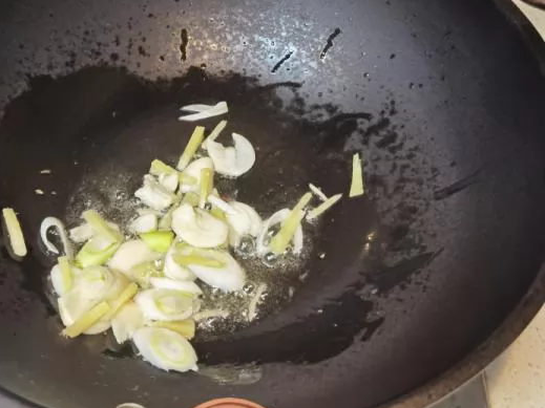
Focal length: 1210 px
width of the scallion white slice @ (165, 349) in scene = 0.02 m.
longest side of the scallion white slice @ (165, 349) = 0.03 m.
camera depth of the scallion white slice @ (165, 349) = 0.59 m.
